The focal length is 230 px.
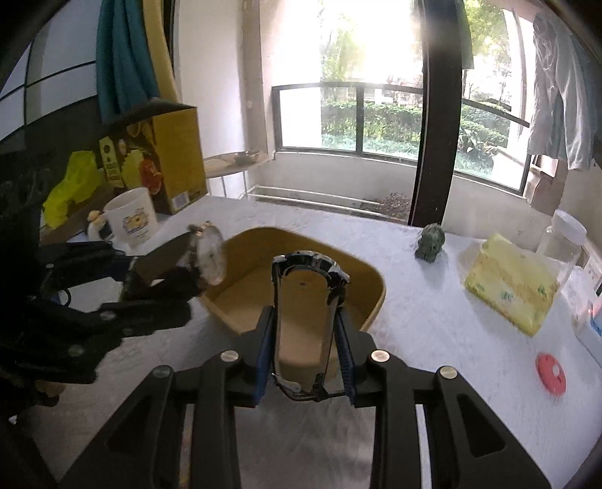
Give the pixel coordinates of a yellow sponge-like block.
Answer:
(508, 282)

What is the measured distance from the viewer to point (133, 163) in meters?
0.38

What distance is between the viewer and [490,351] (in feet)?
0.51

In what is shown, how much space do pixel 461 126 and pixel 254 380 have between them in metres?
1.98

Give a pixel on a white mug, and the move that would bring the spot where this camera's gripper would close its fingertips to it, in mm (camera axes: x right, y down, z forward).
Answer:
(132,220), offset (-296, -91, 184)

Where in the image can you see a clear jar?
[563, 241]

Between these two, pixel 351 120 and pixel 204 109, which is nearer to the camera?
pixel 204 109

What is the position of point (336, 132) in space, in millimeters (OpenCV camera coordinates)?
(279, -1015, 1760)

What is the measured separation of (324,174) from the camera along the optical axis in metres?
1.89

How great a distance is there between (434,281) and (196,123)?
0.53 m

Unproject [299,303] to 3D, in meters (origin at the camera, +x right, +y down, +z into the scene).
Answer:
(-0.005, 0.049, 0.216)

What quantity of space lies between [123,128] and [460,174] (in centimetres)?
199.8

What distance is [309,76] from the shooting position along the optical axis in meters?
1.55

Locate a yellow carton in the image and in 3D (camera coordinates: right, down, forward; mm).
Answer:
(166, 158), at (-269, -183, 365)

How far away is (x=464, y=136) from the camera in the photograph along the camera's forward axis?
1300 mm

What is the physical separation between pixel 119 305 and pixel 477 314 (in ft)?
1.00

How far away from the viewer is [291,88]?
1.65m

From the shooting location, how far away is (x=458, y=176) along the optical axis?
4.595 ft

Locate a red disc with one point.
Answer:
(551, 372)

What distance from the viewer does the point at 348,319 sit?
0.10 metres

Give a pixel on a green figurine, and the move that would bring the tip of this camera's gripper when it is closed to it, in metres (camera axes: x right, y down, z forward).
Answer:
[431, 241], offset (0.163, -0.051, 0.137)

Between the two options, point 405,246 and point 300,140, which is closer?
point 405,246

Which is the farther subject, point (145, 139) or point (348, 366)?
point (145, 139)
